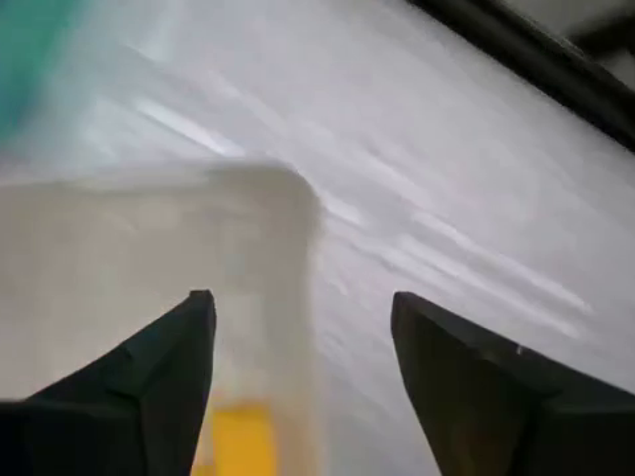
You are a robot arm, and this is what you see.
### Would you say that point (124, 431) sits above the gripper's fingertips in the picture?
No

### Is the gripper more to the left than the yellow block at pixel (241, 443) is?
No

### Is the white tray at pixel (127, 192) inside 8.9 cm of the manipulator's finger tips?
No

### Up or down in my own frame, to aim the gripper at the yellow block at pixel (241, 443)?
Down

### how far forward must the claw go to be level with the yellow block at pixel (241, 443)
9.1 cm

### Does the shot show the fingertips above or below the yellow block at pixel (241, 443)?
Above

